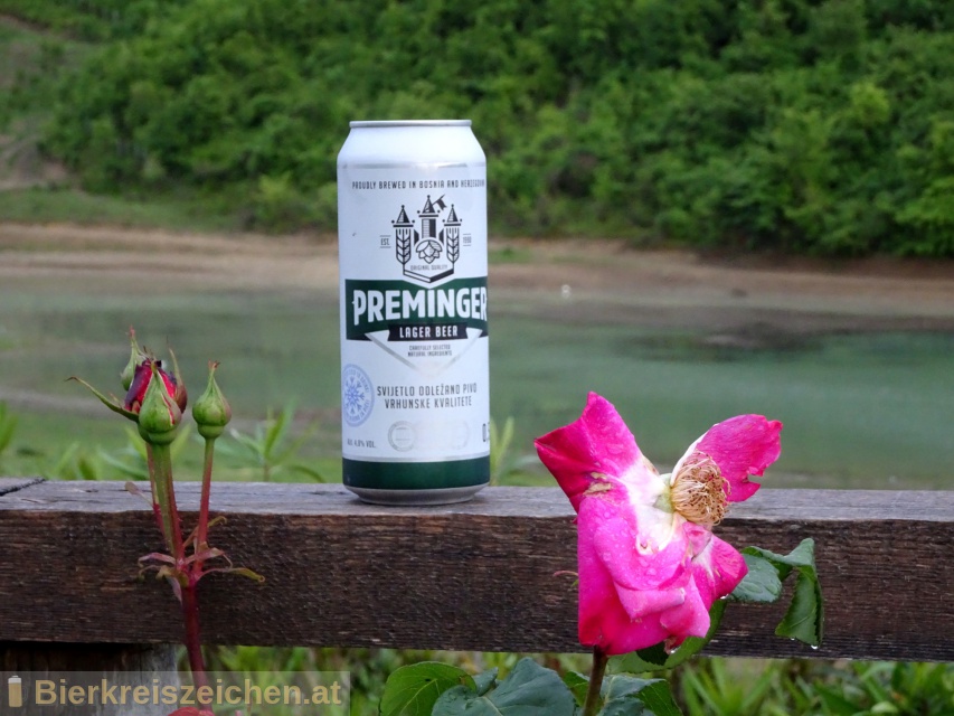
Input: Can you estimate how wide the beer can at (415,311) actually is?
Output: Maybe 65mm.
Input: From this photo, how wide is the green leaf at (802,596)?
Output: About 30mm.
Input: Do you know how wide the rose petal at (591,450) is?
Output: 30mm or so.
Input: Need the can rim at (408,123)'s length.
Output: My estimate is 55mm.
